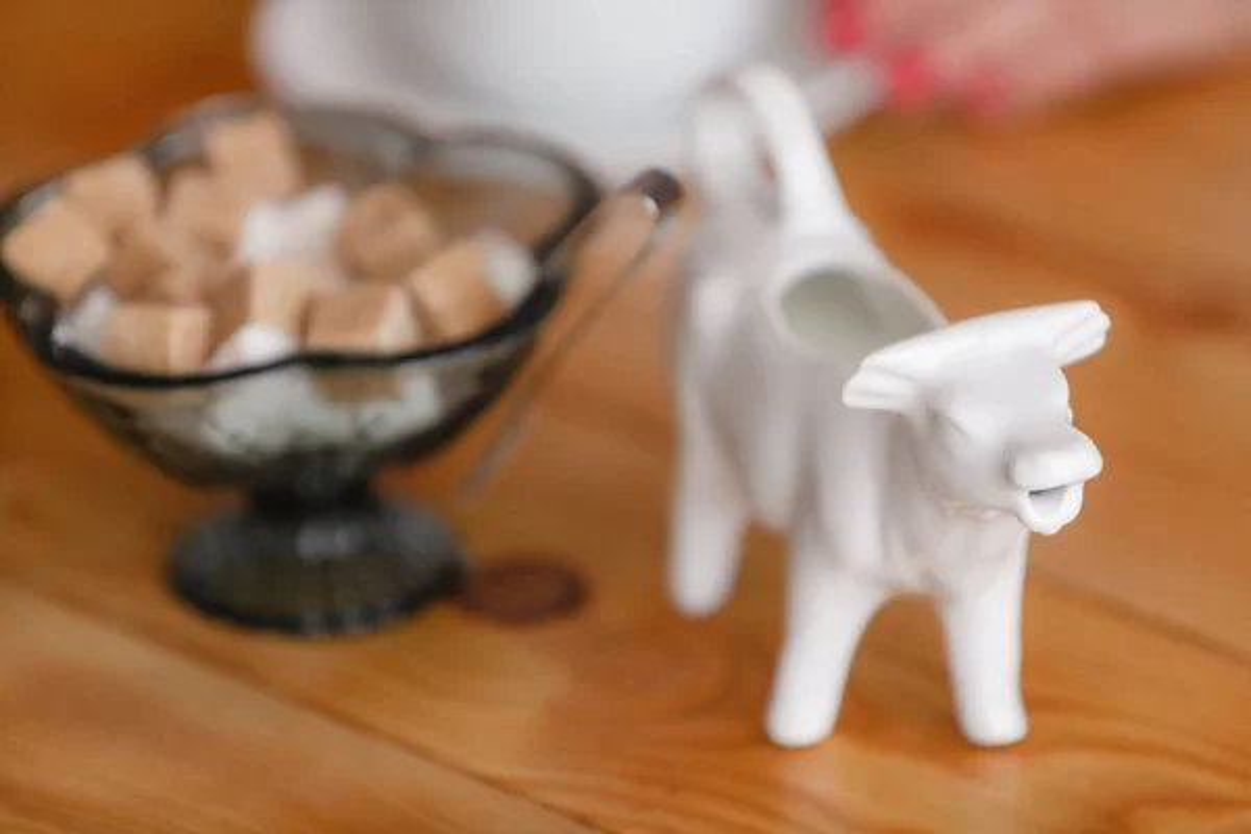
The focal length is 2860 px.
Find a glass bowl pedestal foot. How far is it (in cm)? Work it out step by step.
Location: (315, 561)
Edges: (169, 568), (461, 557)
Span in the image = sqrt((461 - 169)^2 + (568 - 557)^2) = 292 px
True span: about 5.3 cm
Depth = focal length * true span / span in the image = 2860 * 5.3 / 292 = 51.9 cm
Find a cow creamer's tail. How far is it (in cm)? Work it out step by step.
Location: (795, 222)
Edges: (714, 84), (872, 351)
Span in the image = sqrt((872 - 714)^2 + (351 - 84)^2) = 310 px
True span: about 5.3 cm
Depth = focal length * true span / span in the image = 2860 * 5.3 / 310 = 48.9 cm
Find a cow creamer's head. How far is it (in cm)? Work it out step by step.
Location: (995, 409)
Edges: (889, 347), (1097, 474)
Span in the image = sqrt((1097 - 889)^2 + (474 - 347)^2) = 244 px
True span: about 3.7 cm
Depth = focal length * true span / span in the image = 2860 * 3.7 / 244 = 43.4 cm
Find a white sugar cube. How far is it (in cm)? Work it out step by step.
Location: (295, 228)
Edges: (236, 249), (347, 209)
Span in the image = sqrt((347 - 236)^2 + (249 - 209)^2) = 118 px
True span: about 2.2 cm
Depth = focal length * true span / span in the image = 2860 * 2.2 / 118 = 53.3 cm
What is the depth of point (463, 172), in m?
0.56
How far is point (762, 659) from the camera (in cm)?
50.8
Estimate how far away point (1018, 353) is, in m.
0.44
